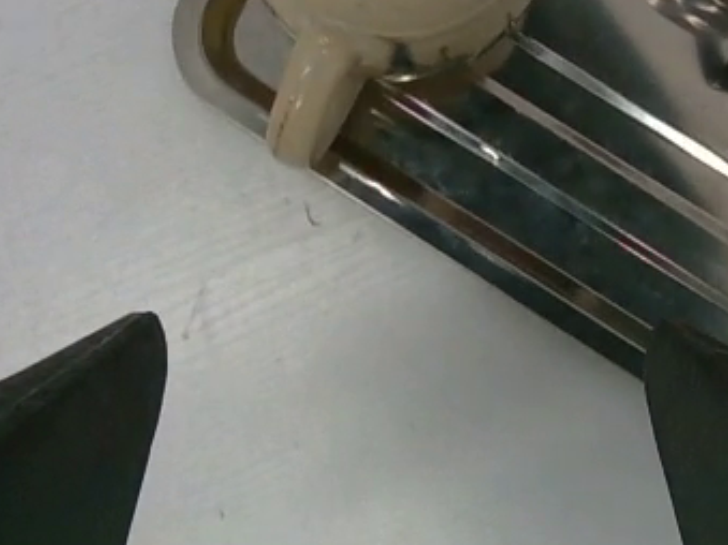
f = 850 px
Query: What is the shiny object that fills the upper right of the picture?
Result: It is a shiny metal tray.
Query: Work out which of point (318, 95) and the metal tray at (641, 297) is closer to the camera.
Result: Point (318, 95)
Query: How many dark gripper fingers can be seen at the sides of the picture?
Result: There are two dark gripper fingers.
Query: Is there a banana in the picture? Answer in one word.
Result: No
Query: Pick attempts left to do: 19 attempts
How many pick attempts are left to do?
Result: There are 19 attempts left to do.
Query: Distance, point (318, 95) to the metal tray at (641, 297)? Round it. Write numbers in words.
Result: Fifteen centimetres
